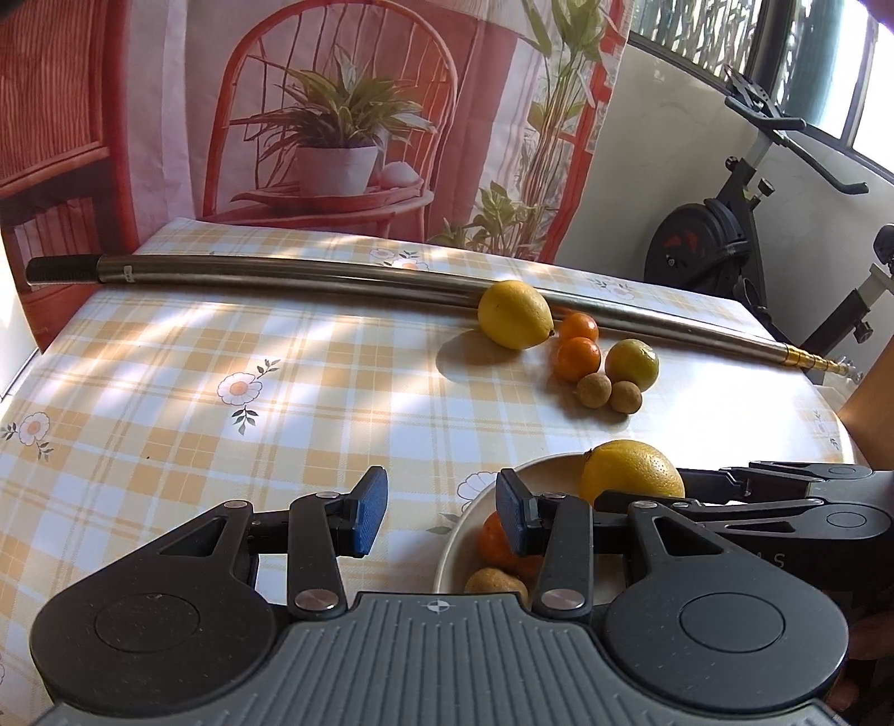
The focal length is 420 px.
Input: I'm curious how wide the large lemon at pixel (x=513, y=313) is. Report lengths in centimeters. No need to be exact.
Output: It measures about 6 centimeters.
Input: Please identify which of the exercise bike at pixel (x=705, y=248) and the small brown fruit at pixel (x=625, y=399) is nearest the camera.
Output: The closer one is the small brown fruit.
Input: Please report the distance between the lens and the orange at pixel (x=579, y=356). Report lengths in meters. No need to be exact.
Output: 0.32 meters from the camera.
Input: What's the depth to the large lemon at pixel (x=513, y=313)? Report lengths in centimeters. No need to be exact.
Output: Approximately 32 centimeters.
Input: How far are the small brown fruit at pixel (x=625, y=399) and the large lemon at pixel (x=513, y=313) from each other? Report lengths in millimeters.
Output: Just about 111 millimeters.
